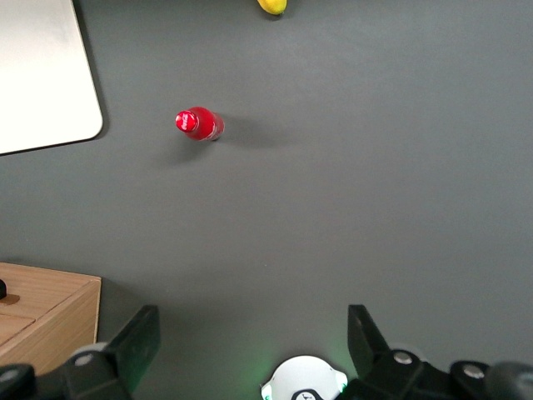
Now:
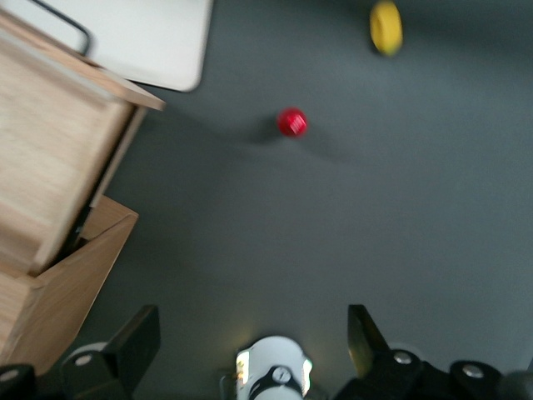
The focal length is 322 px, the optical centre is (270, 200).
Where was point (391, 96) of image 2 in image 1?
[307, 55]
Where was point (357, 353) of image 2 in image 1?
on the gripper
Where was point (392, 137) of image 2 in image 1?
[328, 96]
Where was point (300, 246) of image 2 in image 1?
[279, 249]
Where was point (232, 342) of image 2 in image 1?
[253, 377]
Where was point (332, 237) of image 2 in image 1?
[310, 228]
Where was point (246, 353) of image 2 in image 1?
[268, 387]
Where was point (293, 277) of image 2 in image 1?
[287, 286]
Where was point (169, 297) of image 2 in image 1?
[167, 351]
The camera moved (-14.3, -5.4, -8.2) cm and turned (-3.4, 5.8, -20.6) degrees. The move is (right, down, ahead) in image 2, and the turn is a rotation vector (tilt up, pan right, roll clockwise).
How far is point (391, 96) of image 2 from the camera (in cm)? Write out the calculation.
Match in image 1: (307, 55)
Lens distortion: small
Without the rotation = (307, 55) rotated by (3.4, -5.8, 20.6) degrees = (328, 51)
Disparity in x = 328 − 391 = -63 px
Pixels from centre = 328 − 270 = 58 px
Depth = (focal length × move right − pixels from centre × move ahead) / disparity = (322 × (-14.3) − 58 × (-8.2)) / (-63) = (-4604.6 − (-475.6)) / (-63) = -4129 / (-63) = 65.5 cm
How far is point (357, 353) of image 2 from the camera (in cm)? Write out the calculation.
Match in image 1: it moves with the camera, so can't triangulate
Estimated depth ≈ 12.3 cm
